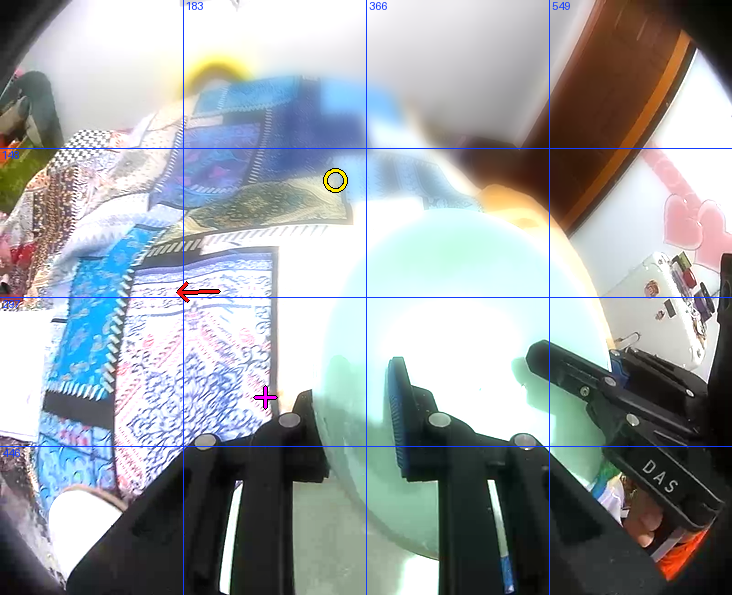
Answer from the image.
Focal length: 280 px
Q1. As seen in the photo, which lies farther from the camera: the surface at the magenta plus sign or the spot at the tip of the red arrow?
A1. the spot at the tip of the red arrow

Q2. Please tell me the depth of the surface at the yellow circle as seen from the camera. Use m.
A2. around 0.402 meters

